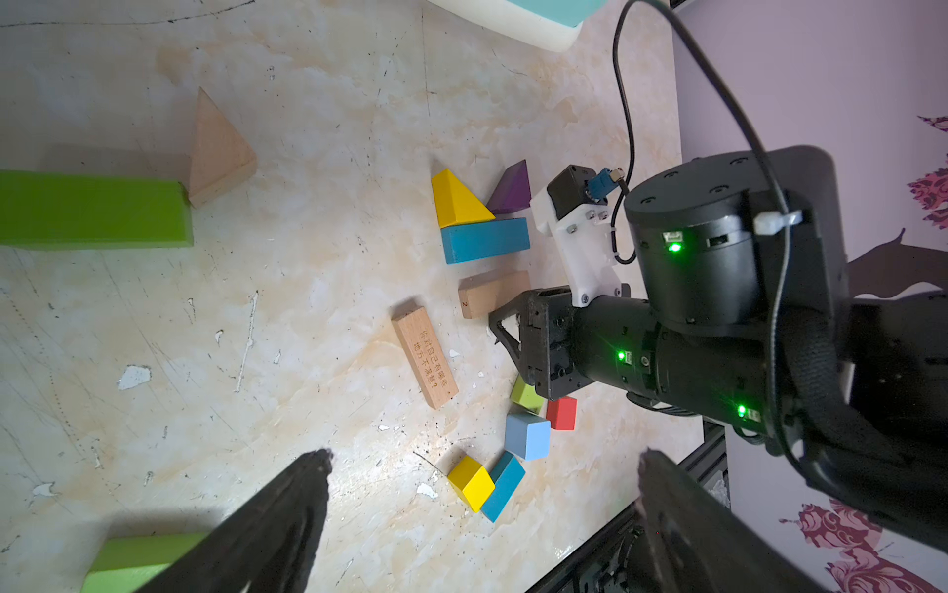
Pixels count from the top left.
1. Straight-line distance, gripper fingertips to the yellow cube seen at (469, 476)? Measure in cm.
approximately 20.3 centimeters
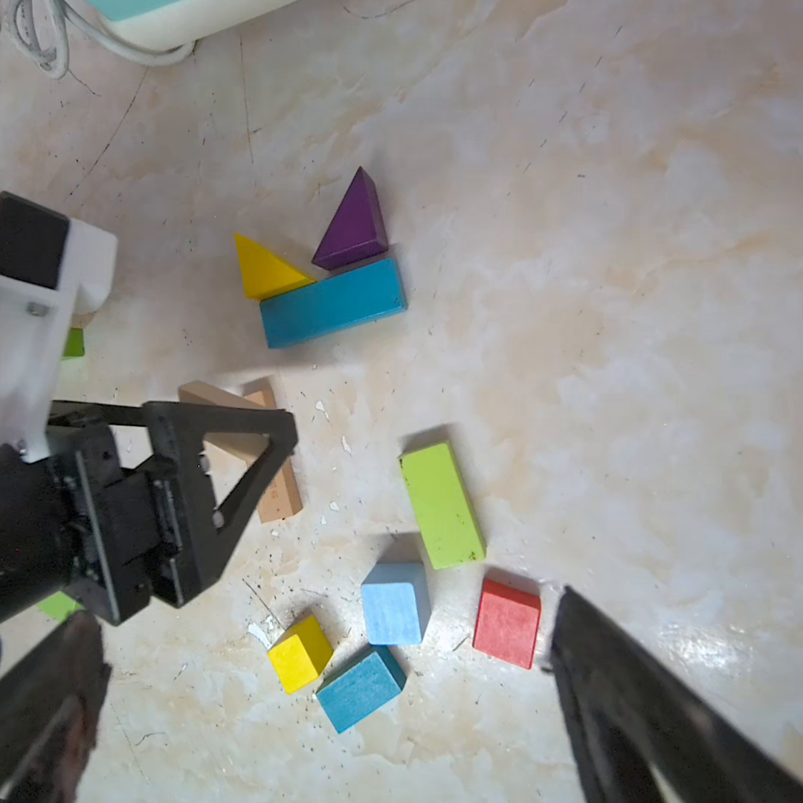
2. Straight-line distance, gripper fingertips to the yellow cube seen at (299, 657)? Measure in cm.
approximately 23.2 centimeters
